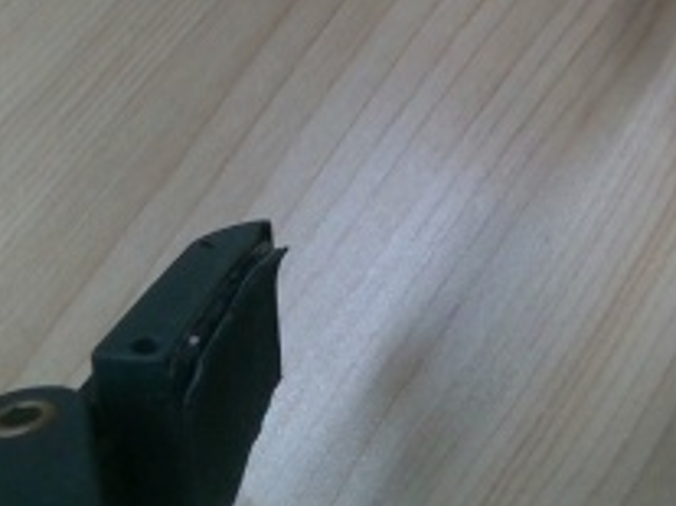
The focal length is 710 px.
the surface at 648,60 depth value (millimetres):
155
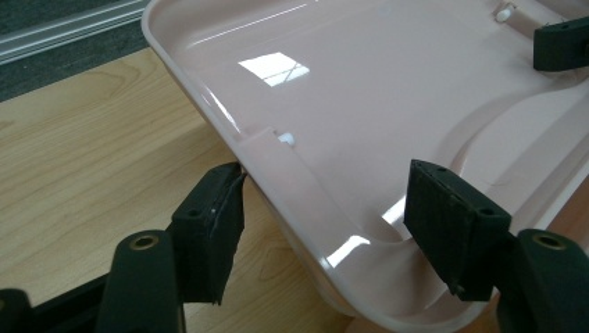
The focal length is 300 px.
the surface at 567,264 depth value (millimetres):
57
